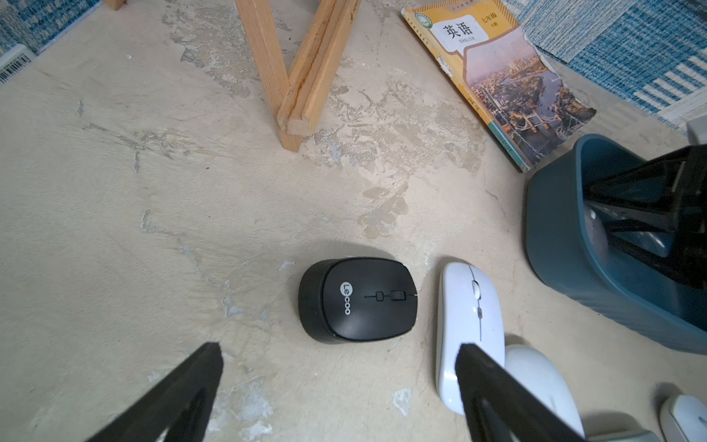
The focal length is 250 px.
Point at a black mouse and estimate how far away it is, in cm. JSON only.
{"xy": [357, 293], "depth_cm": 17.6}
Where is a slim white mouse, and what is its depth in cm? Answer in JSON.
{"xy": [470, 321], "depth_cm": 19.8}
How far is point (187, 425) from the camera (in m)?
0.07
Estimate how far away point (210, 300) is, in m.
0.18
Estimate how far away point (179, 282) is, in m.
0.17
